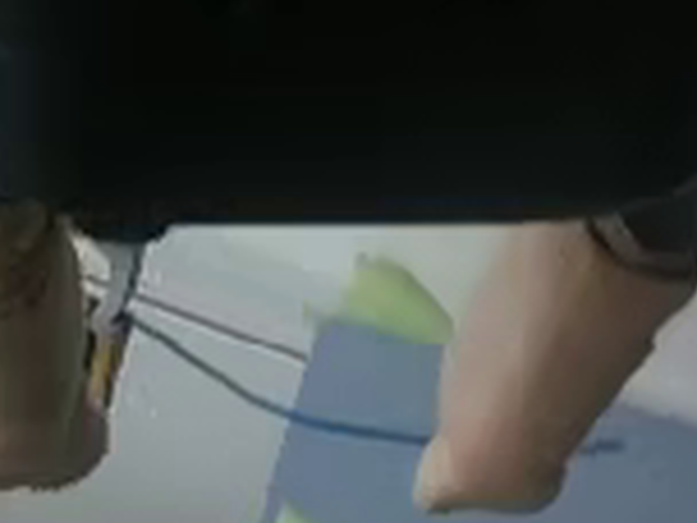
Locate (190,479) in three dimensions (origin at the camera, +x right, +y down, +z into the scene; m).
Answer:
(-0.102, 0.141, 0.890)

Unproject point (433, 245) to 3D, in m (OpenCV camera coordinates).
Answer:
(0.067, -0.012, 1.129)

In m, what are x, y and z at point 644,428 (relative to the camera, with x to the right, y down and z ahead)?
(0.225, 0.129, 1.096)

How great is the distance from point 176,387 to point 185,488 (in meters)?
0.188

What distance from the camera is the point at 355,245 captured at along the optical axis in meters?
1.134

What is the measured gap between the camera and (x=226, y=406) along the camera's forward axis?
1049mm

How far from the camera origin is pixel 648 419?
1114mm

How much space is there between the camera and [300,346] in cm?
107.9

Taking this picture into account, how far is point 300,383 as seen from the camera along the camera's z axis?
1.004 meters

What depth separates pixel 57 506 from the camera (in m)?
0.772

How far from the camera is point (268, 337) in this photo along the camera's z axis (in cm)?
107.9

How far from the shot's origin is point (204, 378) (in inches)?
42.48

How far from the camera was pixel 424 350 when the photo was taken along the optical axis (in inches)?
43.01
